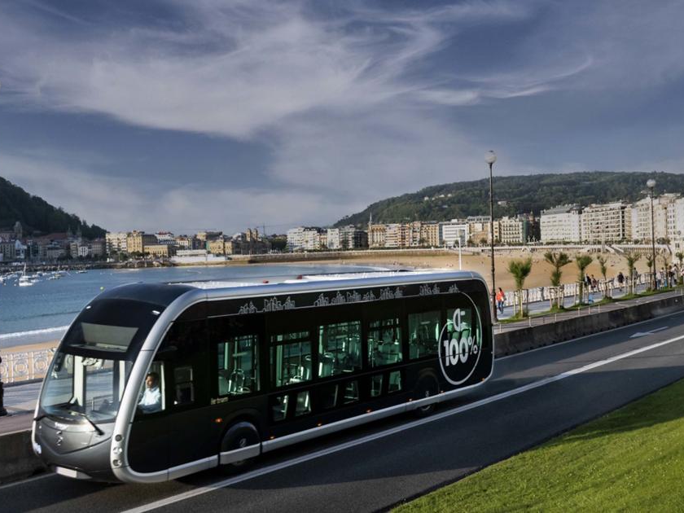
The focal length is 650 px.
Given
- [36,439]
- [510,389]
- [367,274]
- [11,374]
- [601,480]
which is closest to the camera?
[601,480]

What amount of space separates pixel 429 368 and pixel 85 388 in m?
6.58

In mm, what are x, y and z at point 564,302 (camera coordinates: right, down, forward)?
(14174, 2942, 40523)

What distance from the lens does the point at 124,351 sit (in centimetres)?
906

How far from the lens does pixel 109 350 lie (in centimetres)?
918

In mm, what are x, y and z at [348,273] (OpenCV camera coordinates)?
(135, 339, 13181)

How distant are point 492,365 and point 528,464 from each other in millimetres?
5282

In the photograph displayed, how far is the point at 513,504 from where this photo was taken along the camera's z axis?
25.7ft

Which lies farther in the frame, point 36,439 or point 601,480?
point 36,439

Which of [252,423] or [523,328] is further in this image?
[523,328]

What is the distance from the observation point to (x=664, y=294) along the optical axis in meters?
42.5

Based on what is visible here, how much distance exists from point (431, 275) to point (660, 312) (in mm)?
23594

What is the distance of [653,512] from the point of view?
624 cm

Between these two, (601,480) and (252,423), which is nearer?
(601,480)

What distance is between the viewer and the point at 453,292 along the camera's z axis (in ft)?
44.8

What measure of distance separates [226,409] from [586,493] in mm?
5169

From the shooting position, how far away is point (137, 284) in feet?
33.7

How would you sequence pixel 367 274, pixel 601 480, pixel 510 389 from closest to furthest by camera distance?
pixel 601 480, pixel 367 274, pixel 510 389

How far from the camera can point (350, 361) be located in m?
11.6

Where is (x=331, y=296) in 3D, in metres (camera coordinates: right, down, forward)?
(-0.17, 0.70, 11.39)

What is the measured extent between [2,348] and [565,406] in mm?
33472

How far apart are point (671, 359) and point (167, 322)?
15519mm

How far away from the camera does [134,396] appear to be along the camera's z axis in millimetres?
8821
